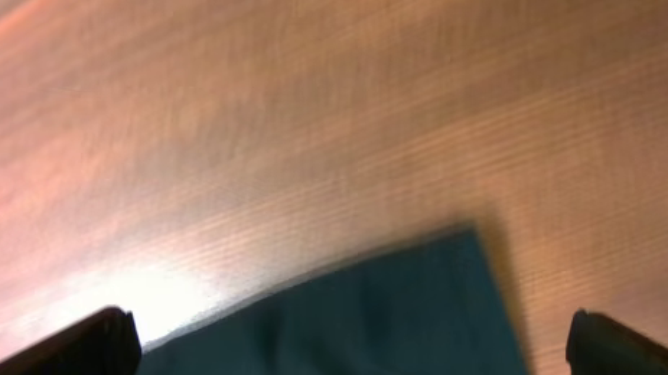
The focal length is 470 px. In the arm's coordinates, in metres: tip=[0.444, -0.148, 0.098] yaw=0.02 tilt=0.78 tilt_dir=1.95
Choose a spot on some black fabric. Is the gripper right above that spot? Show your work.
Black fabric: at (378, 343)
Where the gripper would land: (441, 316)
Offset right in the image: about -0.026 m
Offset up in the image: about -0.011 m
Image right, in the arm's axes = (cos(yaw), sin(yaw)) = (cos(0.02), sin(0.02)) = (1.000, 0.020)
Image up, in the arm's axes = (-sin(yaw), cos(yaw)) = (-0.020, 1.000)
Move = offset right * image right + offset up * image up = -0.026 * (1.000, 0.020) + (-0.011) * (-0.020, 1.000) = (-0.026, -0.012) m
Goal = tip + move = (0.444, -0.148) + (-0.026, -0.012) = (0.418, -0.160) m
Distance to move = sqrt((-0.026)^2 + (-0.012)^2) = 0.029 m
Lined up (within 0.02 m)? 0.029 >= 0.02, so no
